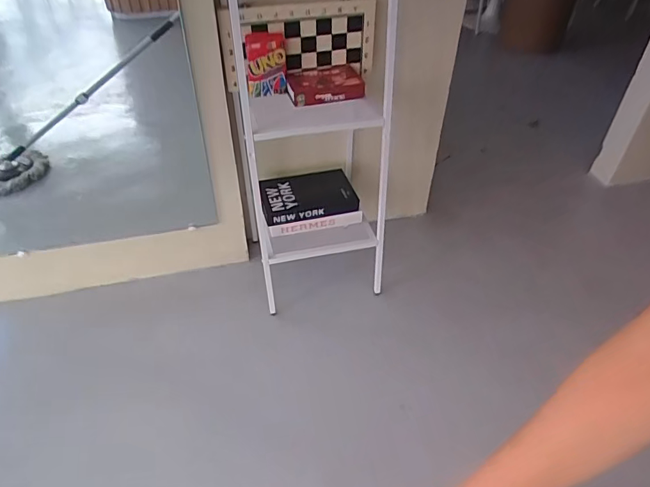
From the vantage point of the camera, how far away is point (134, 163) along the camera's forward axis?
1779mm

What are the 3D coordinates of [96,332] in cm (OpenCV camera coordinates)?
(-56.4, 22.0, 114.4)

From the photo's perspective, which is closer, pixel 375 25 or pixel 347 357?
pixel 375 25

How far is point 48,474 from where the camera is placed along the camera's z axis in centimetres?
109.4

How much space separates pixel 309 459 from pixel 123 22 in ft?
7.221

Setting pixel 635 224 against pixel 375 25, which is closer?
pixel 375 25

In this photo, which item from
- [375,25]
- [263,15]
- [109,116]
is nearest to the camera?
[263,15]

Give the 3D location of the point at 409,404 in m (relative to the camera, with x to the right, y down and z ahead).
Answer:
(0.270, 0.512, 1.477)

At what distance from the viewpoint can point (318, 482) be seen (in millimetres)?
1399

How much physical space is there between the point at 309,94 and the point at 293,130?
0.107m

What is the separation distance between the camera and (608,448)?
0.318 metres

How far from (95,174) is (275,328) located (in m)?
0.902

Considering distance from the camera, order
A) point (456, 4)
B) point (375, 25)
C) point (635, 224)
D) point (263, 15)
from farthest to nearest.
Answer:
point (635, 224) → point (456, 4) → point (375, 25) → point (263, 15)

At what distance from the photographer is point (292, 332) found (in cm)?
137.5

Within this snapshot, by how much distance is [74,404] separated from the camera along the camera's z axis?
113.8 cm

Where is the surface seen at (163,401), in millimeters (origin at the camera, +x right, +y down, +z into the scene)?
(-438, 428, 1259)

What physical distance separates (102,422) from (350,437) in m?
0.714

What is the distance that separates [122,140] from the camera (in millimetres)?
1818

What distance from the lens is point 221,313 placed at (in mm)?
1272

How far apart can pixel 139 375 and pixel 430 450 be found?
905 mm

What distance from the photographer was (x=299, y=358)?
1403mm

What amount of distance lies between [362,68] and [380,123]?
23.5 cm

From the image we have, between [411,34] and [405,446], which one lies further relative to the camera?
[405,446]
